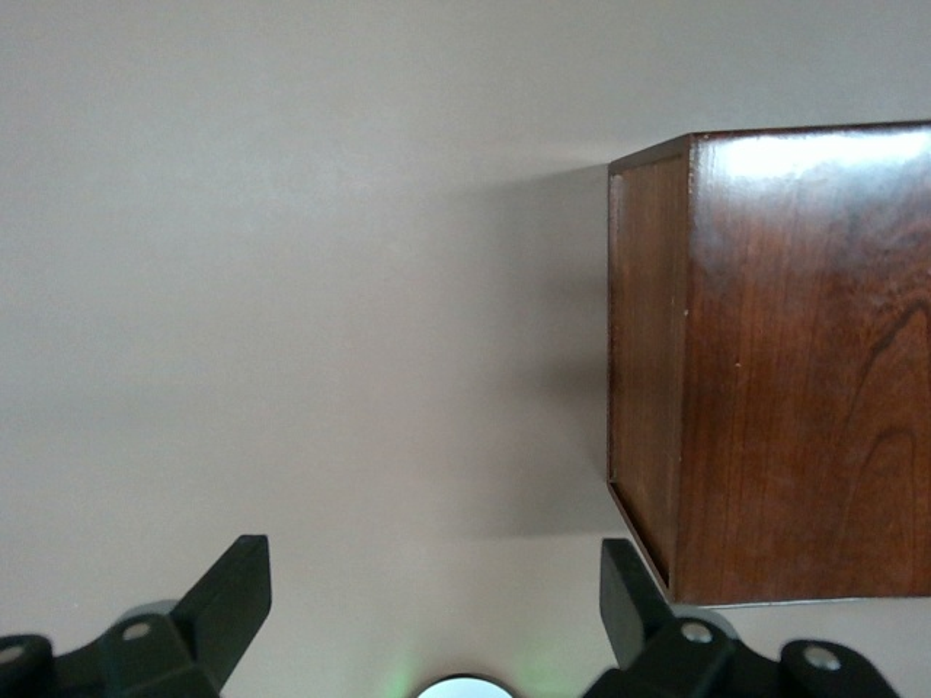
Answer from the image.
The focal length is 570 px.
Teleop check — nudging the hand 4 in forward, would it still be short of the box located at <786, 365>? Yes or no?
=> yes
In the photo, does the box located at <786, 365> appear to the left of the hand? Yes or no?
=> no
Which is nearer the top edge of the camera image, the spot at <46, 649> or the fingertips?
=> the fingertips
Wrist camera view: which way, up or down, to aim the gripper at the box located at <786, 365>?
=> up
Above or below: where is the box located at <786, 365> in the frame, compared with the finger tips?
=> above
